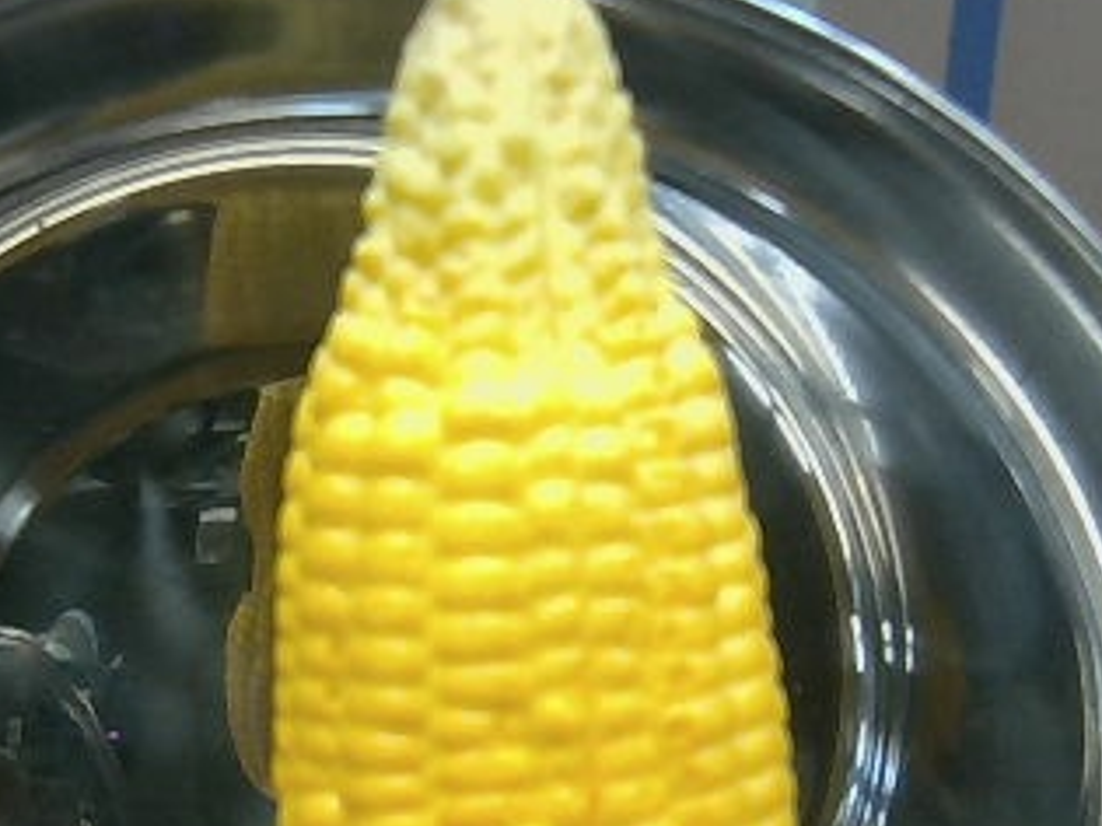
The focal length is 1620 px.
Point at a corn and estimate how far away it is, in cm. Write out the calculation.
Location: (533, 768)
Edges: (276, 711), (783, 698)
Size in the image = sqrt((783 - 276)^2 + (711 - 698)^2) = 507 px
True size: about 4.2 cm
Depth = focal length * true size / size in the image = 1620 * 4.2 / 507 = 13.4 cm
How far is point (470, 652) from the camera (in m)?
0.127
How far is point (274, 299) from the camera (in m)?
0.255
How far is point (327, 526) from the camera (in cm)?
13.1
